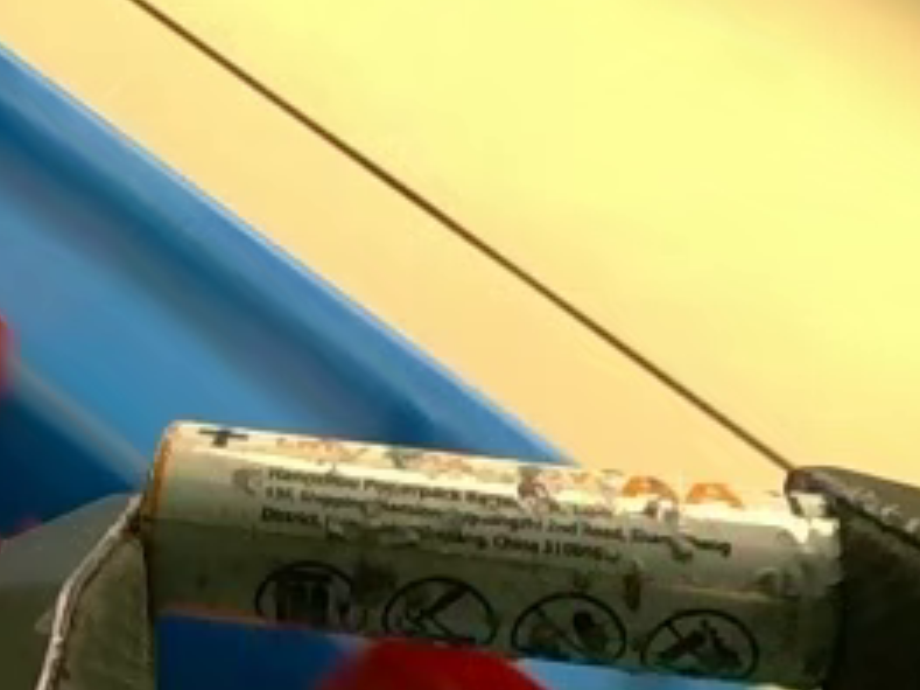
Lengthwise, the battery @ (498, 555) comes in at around 1.9 inches.
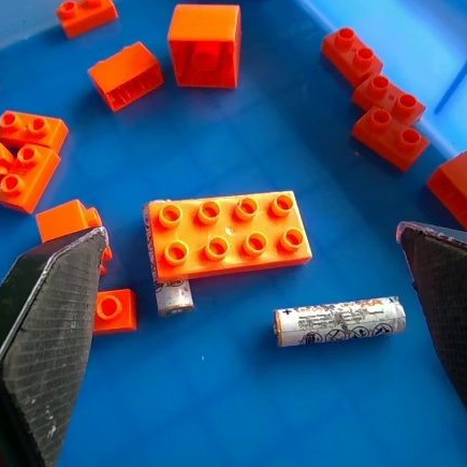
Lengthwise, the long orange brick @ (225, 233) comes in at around 2.4 inches.
